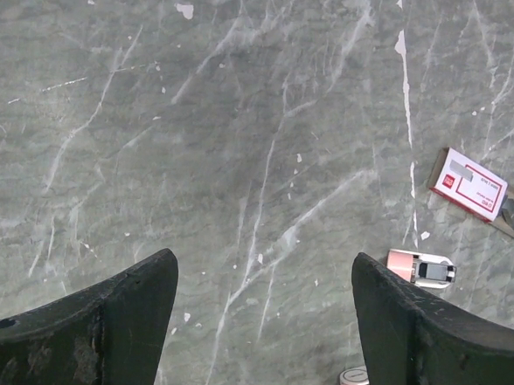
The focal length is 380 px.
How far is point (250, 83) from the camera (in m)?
0.285
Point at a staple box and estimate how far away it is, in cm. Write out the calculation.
Location: (461, 181)
Opposite edges: (473, 215), (497, 176)
Apparent size = √((497 - 473)² + (215 - 176)²) = 46 px
True size ≈ 4.1 cm
Distance = focal length · true size / apparent size = 380 · 4.1 / 46 = 33.9 cm
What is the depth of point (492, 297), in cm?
34.1
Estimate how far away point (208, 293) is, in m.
0.274
